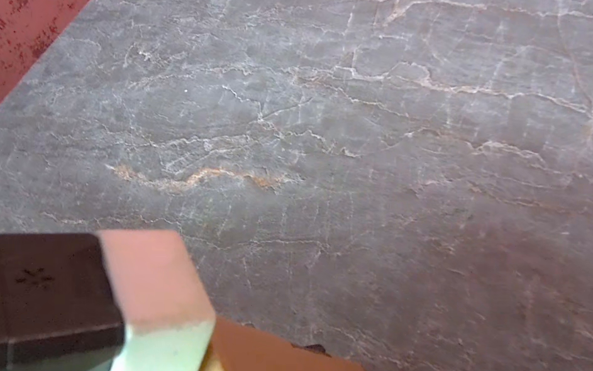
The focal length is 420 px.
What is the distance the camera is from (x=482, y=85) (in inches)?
10.91

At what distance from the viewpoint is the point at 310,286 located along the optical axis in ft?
0.874

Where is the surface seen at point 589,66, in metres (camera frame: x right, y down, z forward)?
(0.187, -0.071, 0.251)

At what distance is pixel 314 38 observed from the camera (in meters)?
0.363

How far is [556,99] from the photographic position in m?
0.250

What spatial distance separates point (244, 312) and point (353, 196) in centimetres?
9.9

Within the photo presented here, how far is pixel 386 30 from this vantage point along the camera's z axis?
33.4 cm

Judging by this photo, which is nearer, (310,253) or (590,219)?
(590,219)

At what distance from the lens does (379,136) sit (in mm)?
293

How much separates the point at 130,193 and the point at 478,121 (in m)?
0.277

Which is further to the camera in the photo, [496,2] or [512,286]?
[496,2]

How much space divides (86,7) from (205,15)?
0.186 meters

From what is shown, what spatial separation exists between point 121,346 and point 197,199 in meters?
0.251

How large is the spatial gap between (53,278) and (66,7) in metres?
0.601

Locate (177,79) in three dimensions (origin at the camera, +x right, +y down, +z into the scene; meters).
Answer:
(-0.106, -0.091, 0.411)

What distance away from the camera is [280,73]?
360 millimetres

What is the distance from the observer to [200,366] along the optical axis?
0.373ft

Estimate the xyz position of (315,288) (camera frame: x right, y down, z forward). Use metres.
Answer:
(0.013, 0.060, 0.264)

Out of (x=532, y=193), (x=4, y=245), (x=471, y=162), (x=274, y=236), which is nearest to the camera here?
(x=4, y=245)

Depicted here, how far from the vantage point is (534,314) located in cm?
20.6

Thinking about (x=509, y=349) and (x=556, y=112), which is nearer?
(x=509, y=349)

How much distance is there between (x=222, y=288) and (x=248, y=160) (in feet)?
0.306

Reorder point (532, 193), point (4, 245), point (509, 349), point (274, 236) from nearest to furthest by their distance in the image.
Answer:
point (4, 245) → point (509, 349) → point (532, 193) → point (274, 236)
